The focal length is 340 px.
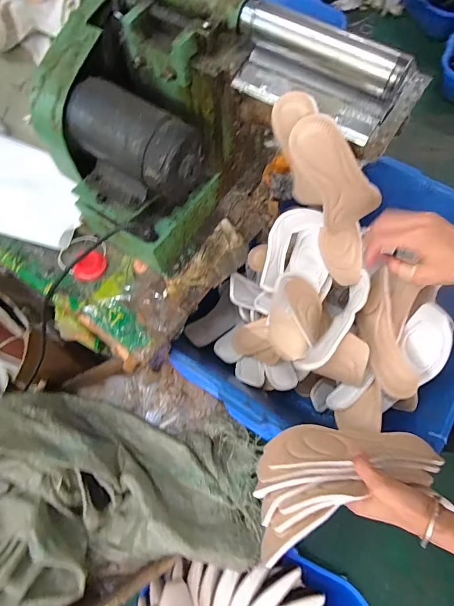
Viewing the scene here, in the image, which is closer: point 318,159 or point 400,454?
point 318,159

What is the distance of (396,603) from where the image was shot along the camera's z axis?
0.895 metres

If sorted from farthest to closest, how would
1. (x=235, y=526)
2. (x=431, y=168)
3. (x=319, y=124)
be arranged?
1. (x=431, y=168)
2. (x=235, y=526)
3. (x=319, y=124)

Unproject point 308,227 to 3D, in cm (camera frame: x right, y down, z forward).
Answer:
(14.4, -13.2, 59.8)

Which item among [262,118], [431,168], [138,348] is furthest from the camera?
[431,168]

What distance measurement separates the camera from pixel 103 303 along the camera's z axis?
0.511 m

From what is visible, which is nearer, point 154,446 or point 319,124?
point 319,124

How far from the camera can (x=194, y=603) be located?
0.720 metres

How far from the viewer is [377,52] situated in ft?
1.058

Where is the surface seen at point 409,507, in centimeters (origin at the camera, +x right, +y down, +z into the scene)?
(18.9, 21.3, 35.1)

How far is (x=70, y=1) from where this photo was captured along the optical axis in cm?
70.6

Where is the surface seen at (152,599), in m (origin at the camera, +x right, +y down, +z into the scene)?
(-0.163, 0.644, 0.736)

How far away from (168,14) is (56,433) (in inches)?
23.97

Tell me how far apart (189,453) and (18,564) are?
339 millimetres

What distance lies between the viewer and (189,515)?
60.0 cm

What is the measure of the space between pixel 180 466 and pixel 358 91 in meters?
0.643

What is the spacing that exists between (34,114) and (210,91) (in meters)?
0.227

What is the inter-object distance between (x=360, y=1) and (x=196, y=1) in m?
2.197

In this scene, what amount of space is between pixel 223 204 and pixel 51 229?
11.17 inches

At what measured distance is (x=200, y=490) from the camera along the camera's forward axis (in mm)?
614

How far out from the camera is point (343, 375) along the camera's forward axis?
0.541m

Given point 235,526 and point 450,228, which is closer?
point 450,228

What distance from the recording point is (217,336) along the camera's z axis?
0.674 metres
